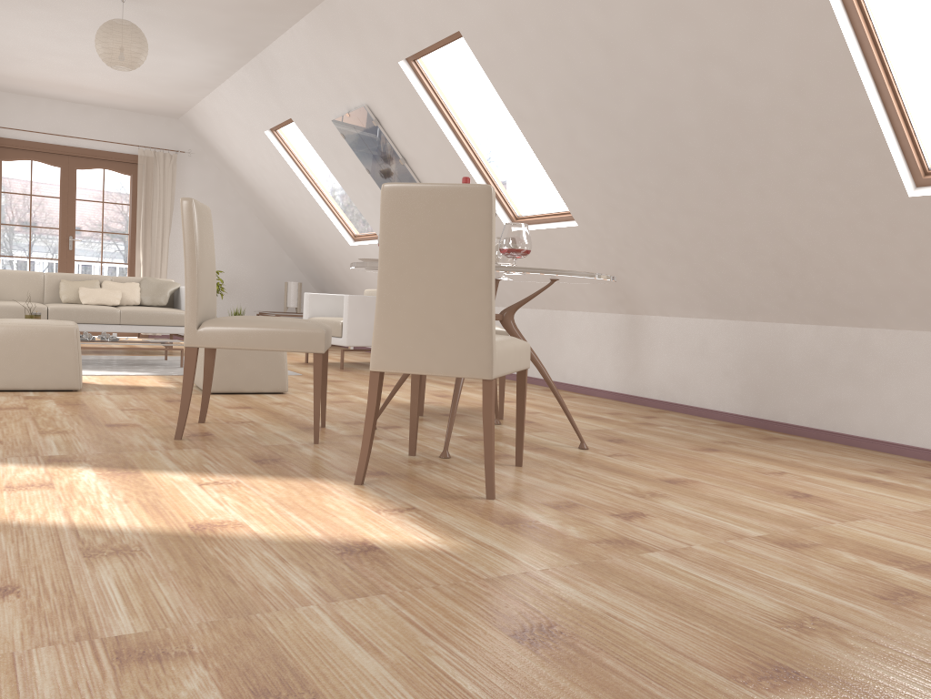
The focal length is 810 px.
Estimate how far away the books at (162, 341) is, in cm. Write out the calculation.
Endpoints: (142, 341), (183, 341)
Actual size ≈ 33.1 cm
Size in pixels = 183 - 142 = 41 px
Depth = focal length * actual size / size in pixels = 810 * 33.1 / 41 = 653.9 cm
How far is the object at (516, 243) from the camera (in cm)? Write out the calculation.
Endpoints: (514, 222), (514, 264)
Actual size ≈ 17.1 cm
Size in pixels = 264 - 222 = 42 px
Depth = focal length * actual size / size in pixels = 810 * 17.1 / 42 = 329.8 cm
